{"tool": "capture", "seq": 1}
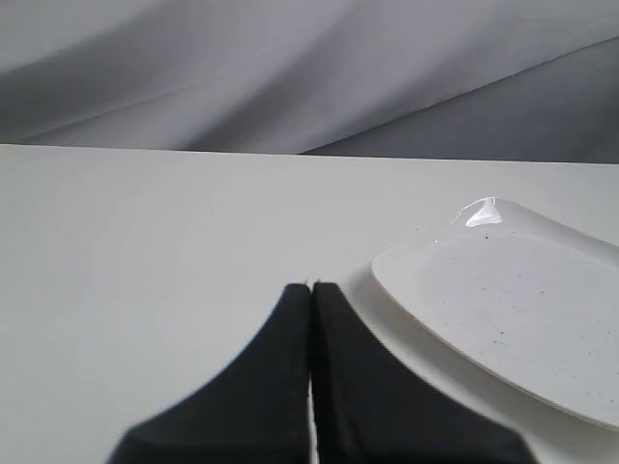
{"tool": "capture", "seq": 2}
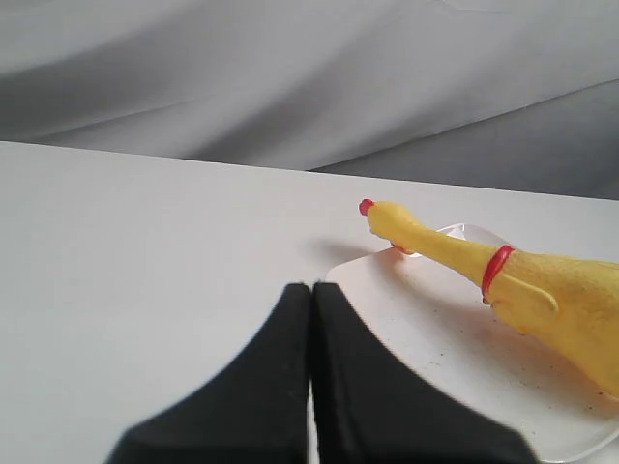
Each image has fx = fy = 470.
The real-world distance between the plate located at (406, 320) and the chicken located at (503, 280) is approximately 74 millimetres.
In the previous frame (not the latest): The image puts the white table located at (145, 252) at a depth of 381 millimetres.
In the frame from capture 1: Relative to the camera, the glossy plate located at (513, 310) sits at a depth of 350 millimetres.
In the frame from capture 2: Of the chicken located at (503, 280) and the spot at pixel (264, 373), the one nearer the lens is the spot at pixel (264, 373).
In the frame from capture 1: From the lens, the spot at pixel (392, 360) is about 80 millimetres away.
